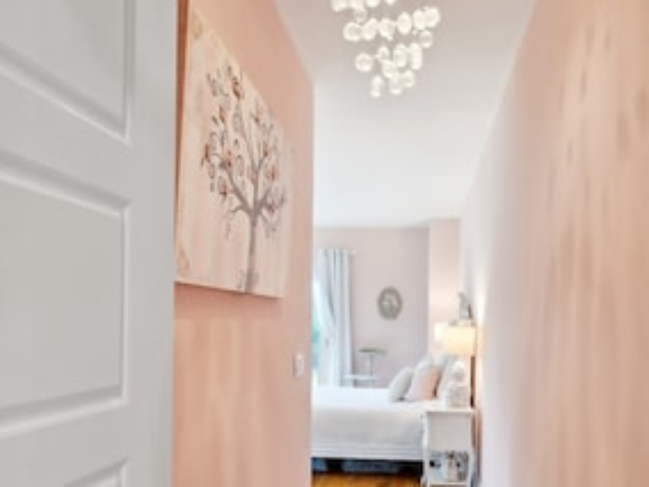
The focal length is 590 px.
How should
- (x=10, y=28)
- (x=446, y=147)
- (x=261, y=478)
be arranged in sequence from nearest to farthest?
(x=10, y=28) → (x=261, y=478) → (x=446, y=147)

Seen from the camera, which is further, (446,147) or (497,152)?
(446,147)

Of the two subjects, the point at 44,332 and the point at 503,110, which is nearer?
the point at 44,332

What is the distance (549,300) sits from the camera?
2057 mm

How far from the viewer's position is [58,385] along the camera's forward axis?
2.40 feet

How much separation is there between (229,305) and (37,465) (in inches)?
48.5

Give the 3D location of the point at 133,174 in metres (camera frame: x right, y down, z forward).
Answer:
(-0.27, -0.09, 0.93)

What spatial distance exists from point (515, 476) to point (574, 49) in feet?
6.34

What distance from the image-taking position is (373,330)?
8021 mm

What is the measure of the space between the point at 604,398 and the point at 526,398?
1.18 meters

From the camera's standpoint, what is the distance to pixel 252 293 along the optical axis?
208cm

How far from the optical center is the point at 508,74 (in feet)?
9.99

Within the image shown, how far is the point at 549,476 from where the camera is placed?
193cm

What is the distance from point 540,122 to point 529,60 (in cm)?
39

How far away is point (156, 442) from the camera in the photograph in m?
0.95

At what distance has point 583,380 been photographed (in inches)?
60.9

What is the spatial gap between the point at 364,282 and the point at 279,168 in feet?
19.3

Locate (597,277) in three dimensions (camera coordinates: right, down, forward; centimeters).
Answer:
(71, 9, 146)

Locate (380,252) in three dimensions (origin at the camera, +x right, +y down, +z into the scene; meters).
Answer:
(0.81, 0.17, 8.12)

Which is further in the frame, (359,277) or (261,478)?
(359,277)

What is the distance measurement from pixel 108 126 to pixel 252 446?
1.52 metres

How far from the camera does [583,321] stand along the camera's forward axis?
1.57 metres

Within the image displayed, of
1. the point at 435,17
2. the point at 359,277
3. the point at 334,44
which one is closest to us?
the point at 435,17
